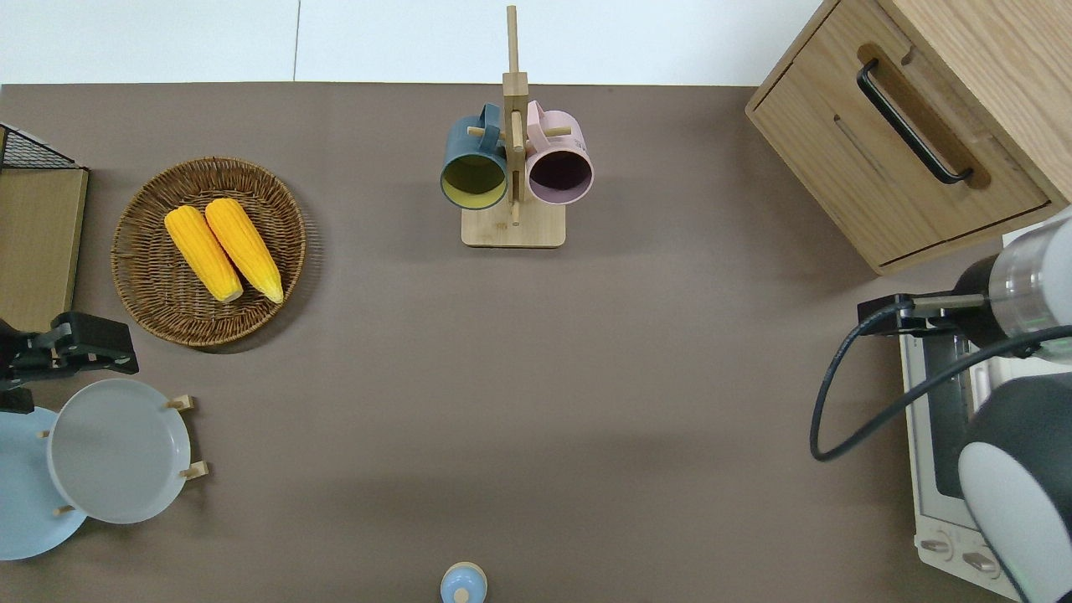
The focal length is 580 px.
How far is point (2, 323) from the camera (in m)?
0.406
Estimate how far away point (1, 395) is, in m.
0.484
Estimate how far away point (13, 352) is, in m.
0.408
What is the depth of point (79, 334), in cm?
43.0
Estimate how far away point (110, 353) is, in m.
0.462
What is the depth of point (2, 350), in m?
0.398
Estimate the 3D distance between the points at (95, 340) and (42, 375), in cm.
4.6
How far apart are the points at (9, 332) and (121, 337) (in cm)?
7.5
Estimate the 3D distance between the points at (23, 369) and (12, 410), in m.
0.093
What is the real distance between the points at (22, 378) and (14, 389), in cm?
10.0
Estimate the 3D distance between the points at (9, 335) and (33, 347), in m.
0.022
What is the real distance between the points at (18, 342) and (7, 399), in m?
0.119
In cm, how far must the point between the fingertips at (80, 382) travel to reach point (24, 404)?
4.3
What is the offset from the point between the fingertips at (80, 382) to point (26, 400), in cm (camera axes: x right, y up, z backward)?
-4.0, -1.5, 1.0
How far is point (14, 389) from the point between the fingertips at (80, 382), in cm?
4.6
